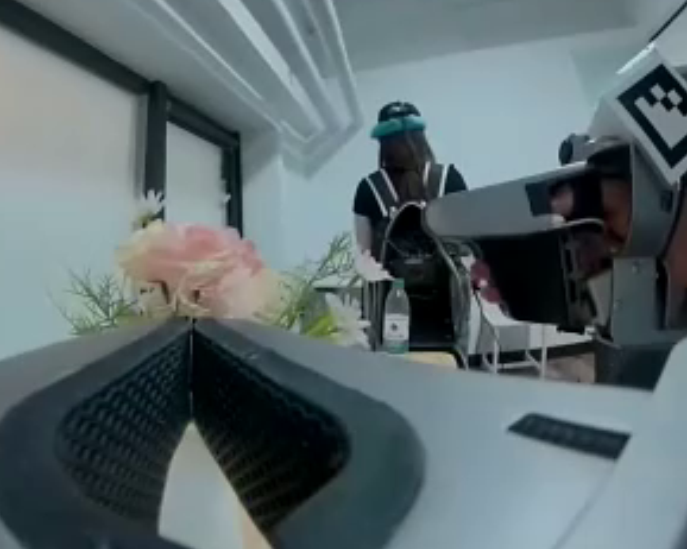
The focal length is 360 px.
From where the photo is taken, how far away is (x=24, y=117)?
0.705m

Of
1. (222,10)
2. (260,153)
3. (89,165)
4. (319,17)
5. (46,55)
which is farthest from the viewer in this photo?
(260,153)

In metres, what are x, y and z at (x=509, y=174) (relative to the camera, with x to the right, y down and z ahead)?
(1.475, -0.768, 3.187)

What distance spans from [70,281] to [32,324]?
0.663 feet

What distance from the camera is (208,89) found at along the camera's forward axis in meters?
1.437

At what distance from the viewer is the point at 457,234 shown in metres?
0.230

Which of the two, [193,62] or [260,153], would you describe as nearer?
[193,62]

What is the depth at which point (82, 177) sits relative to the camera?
989 mm

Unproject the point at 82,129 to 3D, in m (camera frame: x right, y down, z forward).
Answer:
(-0.899, -0.473, 0.953)

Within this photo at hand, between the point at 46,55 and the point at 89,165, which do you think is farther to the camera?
the point at 89,165

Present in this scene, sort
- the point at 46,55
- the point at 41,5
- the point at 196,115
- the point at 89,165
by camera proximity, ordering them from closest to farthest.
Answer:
the point at 41,5 → the point at 46,55 → the point at 89,165 → the point at 196,115

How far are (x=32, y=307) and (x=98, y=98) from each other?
0.822 meters

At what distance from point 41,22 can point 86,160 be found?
1.726 ft

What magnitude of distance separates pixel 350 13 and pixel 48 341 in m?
3.833

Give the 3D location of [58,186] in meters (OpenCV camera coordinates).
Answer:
(-0.903, -0.234, 0.889)

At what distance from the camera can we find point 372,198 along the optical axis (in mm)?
1463

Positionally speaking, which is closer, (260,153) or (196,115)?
(196,115)

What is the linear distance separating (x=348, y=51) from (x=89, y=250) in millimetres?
3222

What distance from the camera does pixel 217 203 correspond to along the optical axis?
208.0 cm

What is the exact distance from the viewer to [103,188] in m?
1.109

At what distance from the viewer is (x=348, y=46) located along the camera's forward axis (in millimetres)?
3225

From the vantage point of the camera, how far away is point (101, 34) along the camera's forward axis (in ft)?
2.689

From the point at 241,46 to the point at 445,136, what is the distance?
2.250 metres
